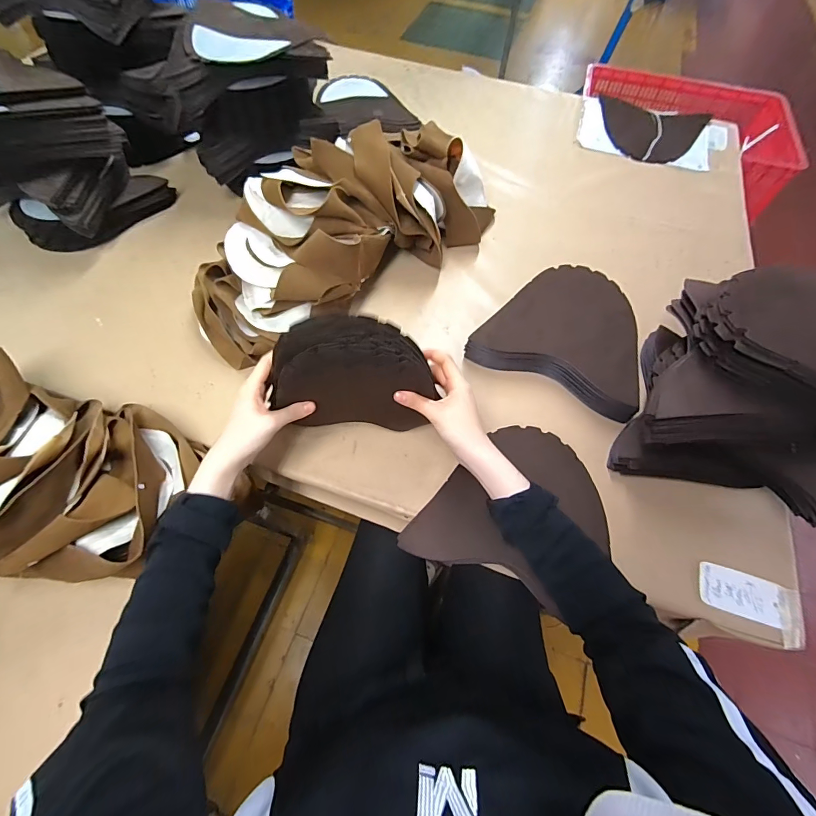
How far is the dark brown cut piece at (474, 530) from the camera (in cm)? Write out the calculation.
Edge pixels: (548, 432), (447, 566)
True size ≈ 21.4 cm
Size in pixels = √((548 - 447)² + (566 - 432)²) = 168 px
Focal length ≈ 390 px
Distance = focal length · true size / size in pixels = 390 · 21.4 / 168 = 49.7 cm
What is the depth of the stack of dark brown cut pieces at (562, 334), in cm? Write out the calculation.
Edge pixels: (469, 337), (639, 407)
True size ≈ 29.0 cm
Size in pixels = √((639 - 469)² + (407 - 337)²) = 184 px
Distance = focal length · true size / size in pixels = 390 · 29.0 / 184 = 61.5 cm
